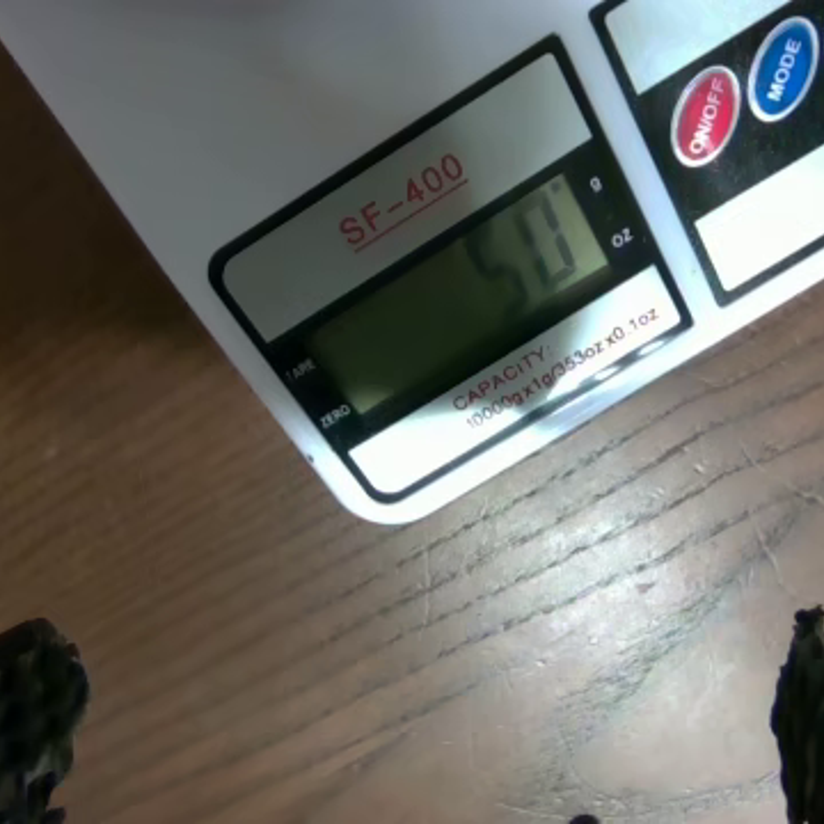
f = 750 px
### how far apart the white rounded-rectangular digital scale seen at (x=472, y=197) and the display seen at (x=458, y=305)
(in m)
Approximately 0.018 m

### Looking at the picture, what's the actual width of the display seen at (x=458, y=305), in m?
Approximately 0.020 m

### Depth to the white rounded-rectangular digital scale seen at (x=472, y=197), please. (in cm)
Approximately 12.4 cm

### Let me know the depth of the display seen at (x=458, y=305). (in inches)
Approximately 5.1 in

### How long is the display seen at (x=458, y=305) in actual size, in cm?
Approximately 5.2 cm

